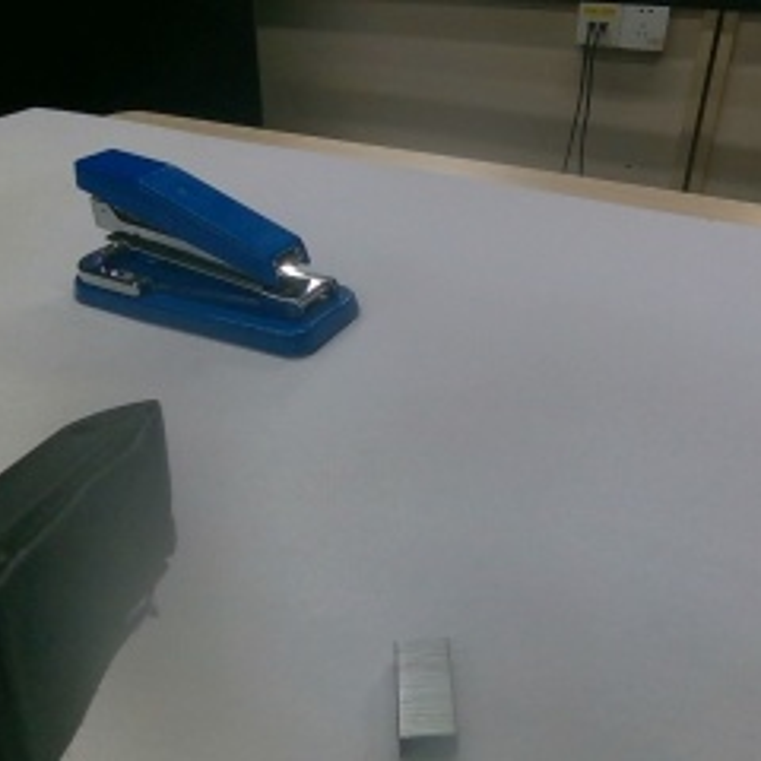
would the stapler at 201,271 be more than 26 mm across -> yep
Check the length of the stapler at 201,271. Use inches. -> Best guess, 4.8 in.
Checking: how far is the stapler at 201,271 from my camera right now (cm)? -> The depth is 29.7 cm.
